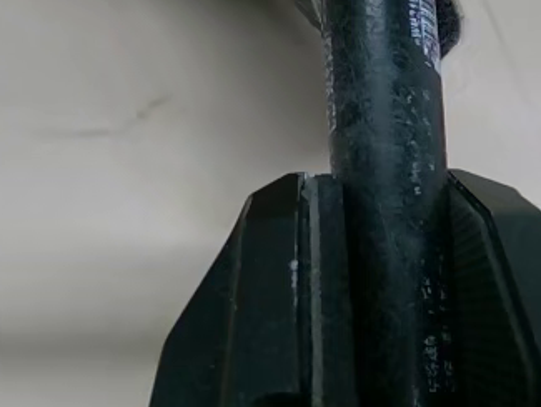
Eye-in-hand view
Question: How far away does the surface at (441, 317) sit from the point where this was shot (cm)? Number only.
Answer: 7.9

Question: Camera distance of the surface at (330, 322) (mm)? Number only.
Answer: 66

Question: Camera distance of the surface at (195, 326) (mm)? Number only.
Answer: 68

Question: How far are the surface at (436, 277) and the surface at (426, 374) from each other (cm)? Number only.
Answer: 1.1

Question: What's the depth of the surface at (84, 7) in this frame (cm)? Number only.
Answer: 20.3

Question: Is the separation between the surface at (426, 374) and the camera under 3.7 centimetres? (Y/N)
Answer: N

